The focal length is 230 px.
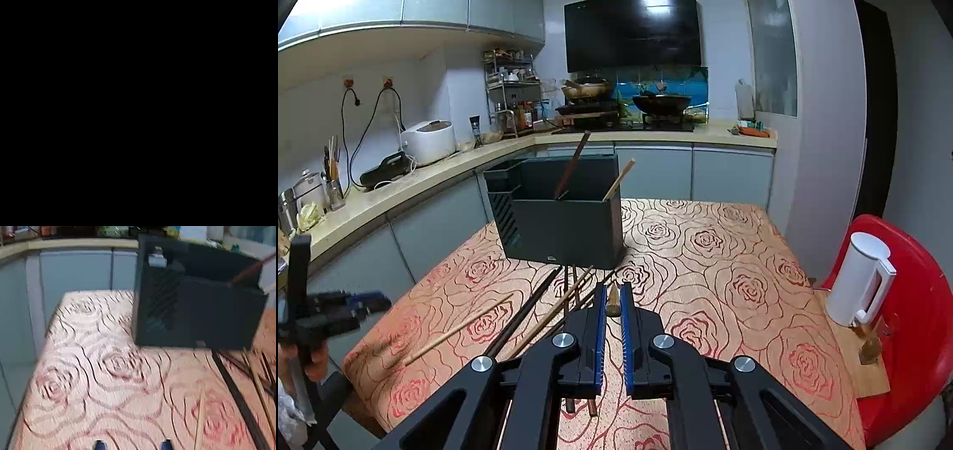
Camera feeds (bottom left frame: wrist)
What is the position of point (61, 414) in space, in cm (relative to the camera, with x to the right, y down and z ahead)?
(-7.8, 7.5, 21.6)

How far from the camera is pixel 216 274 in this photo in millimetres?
348

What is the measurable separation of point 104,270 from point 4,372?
674 millimetres

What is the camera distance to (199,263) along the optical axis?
13.25 inches

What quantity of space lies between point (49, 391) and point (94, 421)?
71mm

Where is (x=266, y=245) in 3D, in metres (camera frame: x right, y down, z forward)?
(0.659, -0.526, 1.021)

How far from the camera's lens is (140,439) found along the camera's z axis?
0.650 feet

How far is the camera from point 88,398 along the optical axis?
9.49 inches

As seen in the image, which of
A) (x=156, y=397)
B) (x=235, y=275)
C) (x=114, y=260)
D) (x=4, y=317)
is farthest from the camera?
(x=114, y=260)

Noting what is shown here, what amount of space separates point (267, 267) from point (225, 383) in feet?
3.328

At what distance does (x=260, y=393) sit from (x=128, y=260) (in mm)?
984

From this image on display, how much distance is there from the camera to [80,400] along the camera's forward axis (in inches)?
9.33

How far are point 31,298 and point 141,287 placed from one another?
103.5 cm

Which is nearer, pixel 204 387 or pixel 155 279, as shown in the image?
pixel 204 387

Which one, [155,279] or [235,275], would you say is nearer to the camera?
[155,279]

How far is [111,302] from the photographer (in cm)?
51.8

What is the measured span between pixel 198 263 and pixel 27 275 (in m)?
1.026

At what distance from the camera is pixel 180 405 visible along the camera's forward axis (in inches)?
9.63

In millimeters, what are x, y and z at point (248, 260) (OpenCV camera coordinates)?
(179, -138, 339)

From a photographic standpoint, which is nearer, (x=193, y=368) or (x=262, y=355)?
(x=193, y=368)

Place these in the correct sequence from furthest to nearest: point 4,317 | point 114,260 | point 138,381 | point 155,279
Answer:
point 114,260 → point 4,317 → point 155,279 → point 138,381

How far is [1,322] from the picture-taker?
834mm

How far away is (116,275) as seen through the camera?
115.0 centimetres
